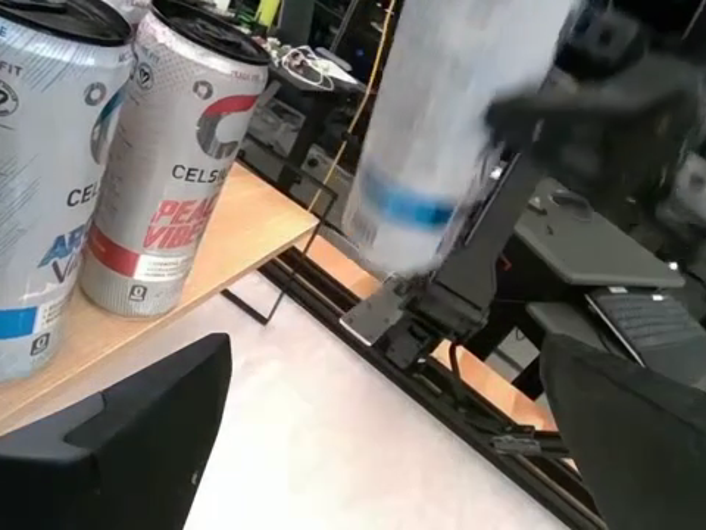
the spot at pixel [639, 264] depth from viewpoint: 104.8 cm
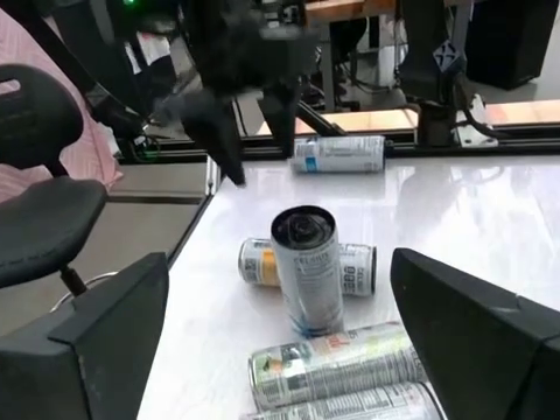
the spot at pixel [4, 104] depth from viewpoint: 100.9 cm
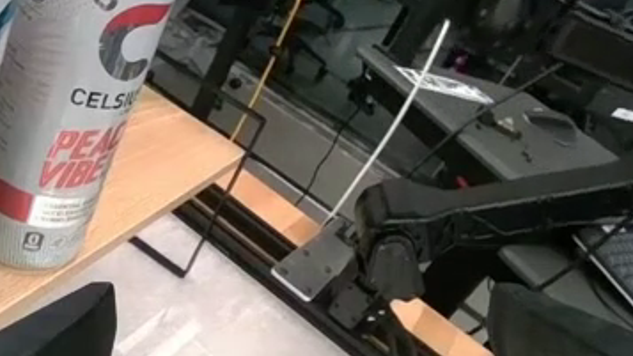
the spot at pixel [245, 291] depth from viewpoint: 56.5 cm
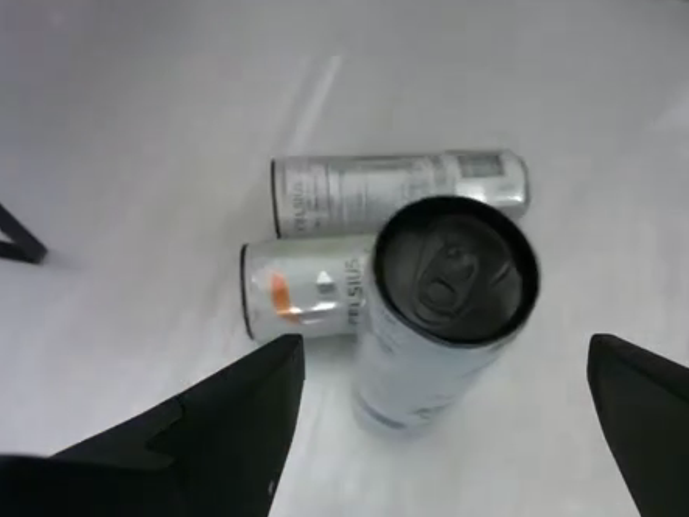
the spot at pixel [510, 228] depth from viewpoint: 16.8 cm
